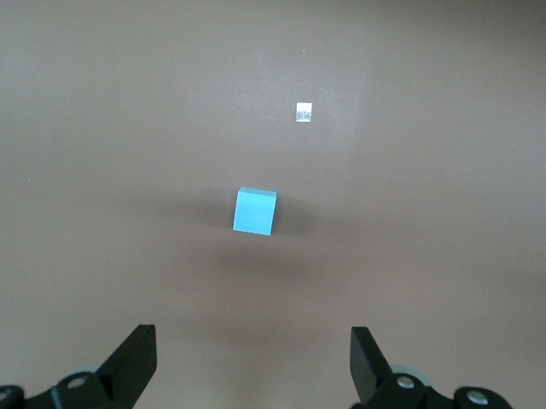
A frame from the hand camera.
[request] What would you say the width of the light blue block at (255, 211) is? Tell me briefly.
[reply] The width of the light blue block at (255, 211) is 6.4cm.
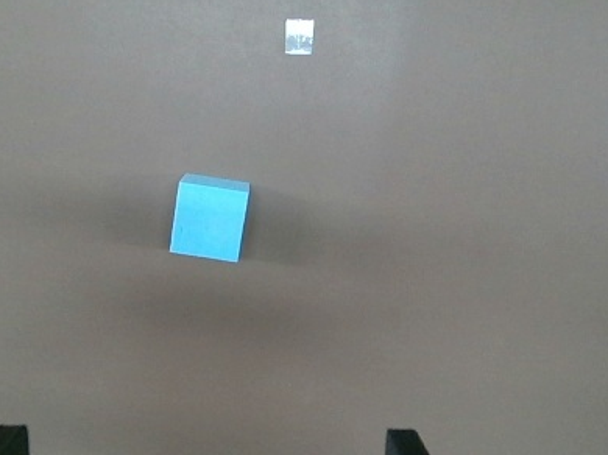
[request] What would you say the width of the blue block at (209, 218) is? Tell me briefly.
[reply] The width of the blue block at (209, 218) is 6.2cm.
